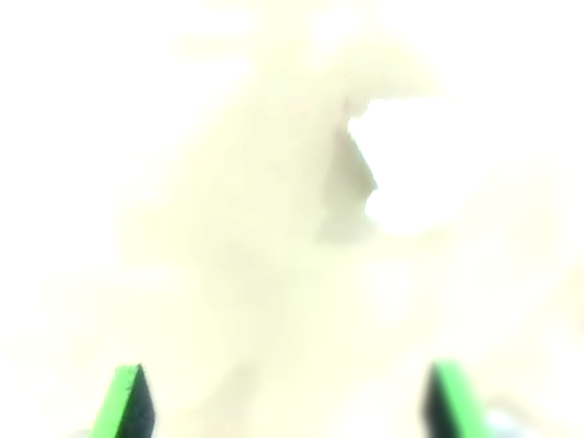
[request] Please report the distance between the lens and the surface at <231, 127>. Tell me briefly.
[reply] 21.3 centimetres or so.
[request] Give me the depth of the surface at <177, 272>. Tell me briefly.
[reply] About 23.6 centimetres from the camera.
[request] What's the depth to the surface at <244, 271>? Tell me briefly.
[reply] It's about 23.6 centimetres away.
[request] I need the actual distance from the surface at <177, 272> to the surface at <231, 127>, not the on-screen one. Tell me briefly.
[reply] They're about 7.5 centimetres apart.
